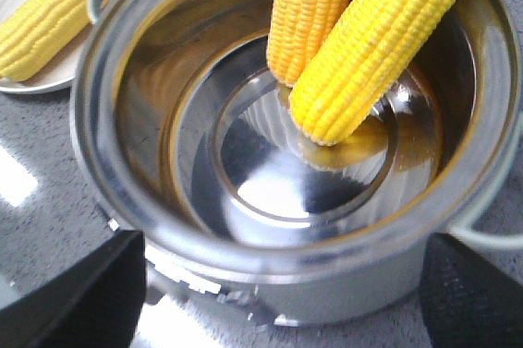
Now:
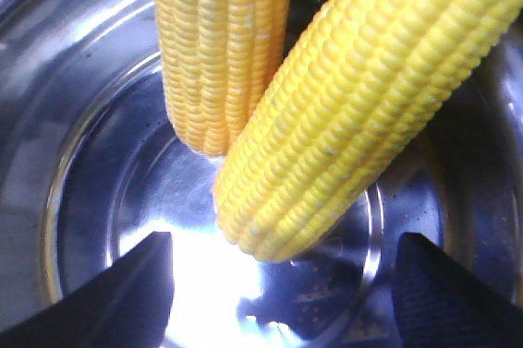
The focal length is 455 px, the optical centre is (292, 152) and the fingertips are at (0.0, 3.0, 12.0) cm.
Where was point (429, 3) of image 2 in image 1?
out of view
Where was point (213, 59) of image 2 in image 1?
[310, 0]
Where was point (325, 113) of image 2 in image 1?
[372, 19]
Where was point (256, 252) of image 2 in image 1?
[315, 128]
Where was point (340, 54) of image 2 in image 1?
out of view
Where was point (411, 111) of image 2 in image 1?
[418, 18]
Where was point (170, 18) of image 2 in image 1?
out of view
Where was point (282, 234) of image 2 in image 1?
[334, 110]
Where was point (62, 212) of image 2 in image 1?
[189, 109]
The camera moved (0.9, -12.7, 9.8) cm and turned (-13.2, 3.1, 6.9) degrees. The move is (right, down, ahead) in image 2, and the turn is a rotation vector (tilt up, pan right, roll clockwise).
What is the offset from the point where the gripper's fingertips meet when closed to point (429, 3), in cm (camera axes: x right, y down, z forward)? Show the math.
Same point in image 1: out of view, so can't triangulate
Estimated depth ≈ 12.0 cm
Right of the camera = (x - centre x) × depth / focal length = (429 - 292) × 12.0 / 455 = 3.6 cm
Down from the camera = (y - centre y) × depth / focal length = (3 - 152) × 12.0 / 455 = -3.9 cm
From the fingertips = (right, down, depth) - fingertips = (3.6, -3.9, 12.0) - (0.0, 3.0, 12.0) = (3.6, -6.9, 0.0) cm
Between the fingers? no
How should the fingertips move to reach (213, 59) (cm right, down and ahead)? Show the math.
Same point in image 1: (310, 0)
Lens distortion: small
Without the rotation = (310, 0) rotated by (13.2, -3.1, -6.9) degrees = (259, -128)
Parallax in y = -128 - 59 = -187 px
Pixels from centre = -128 - 152 = -280 px
Depth = (focal length × move down - pixels from centre × move ahead) / parallax = (455 × (-12.7) - (-280) × 9.8) / (-187) = (-5778.5 - (-2744)) / (-187) = -3034.5 / (-187) = 16.2 cm
Right of the camera = (x - centre x) × depth / focal length = (213 - 292) × 16.2 / 455 = -2.8 cm
Down from the camera = (y - centre y) × depth / focal length = (59 - 152) × 16.2 / 455 = -3.3 cm
From the fingertips = (right, down, depth) - fingertips = (-2.8, -3.3, 16.2) - (0.0, 3.0, 12.0) = (-2.8, -6.3, 4.2) cm
Between the fingers? no
